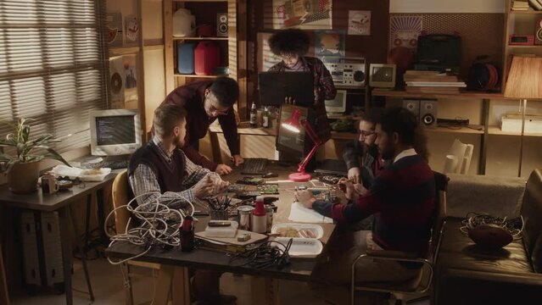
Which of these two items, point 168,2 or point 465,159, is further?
point 168,2

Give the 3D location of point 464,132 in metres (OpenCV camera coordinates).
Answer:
(1.67, -0.17, 5.14)

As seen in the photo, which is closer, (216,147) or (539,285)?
(539,285)

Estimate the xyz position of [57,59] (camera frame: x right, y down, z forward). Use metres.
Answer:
(-1.55, -0.67, 4.30)

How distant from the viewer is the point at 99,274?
13.7 ft

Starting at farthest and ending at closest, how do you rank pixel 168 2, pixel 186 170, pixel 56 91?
pixel 168 2 → pixel 56 91 → pixel 186 170

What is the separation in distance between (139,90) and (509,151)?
11.1 ft

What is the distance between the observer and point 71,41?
14.6 feet

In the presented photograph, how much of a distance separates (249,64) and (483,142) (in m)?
2.35

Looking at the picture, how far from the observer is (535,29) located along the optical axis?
5.00m

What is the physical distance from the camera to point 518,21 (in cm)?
512

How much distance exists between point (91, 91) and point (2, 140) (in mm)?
1111

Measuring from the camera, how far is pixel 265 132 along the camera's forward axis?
17.9ft

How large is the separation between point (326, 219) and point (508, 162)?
123 inches

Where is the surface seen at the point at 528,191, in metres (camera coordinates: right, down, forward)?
(1.68, 0.26, 3.90)

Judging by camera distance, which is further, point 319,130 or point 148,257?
point 319,130

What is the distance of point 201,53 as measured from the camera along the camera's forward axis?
571 centimetres

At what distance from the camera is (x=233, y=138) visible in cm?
443

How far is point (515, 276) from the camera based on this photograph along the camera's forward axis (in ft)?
8.73

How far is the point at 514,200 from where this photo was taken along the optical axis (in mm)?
4160

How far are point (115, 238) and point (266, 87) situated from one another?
7.17ft

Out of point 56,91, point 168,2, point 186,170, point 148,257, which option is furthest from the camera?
point 168,2

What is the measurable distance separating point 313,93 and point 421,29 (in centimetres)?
162
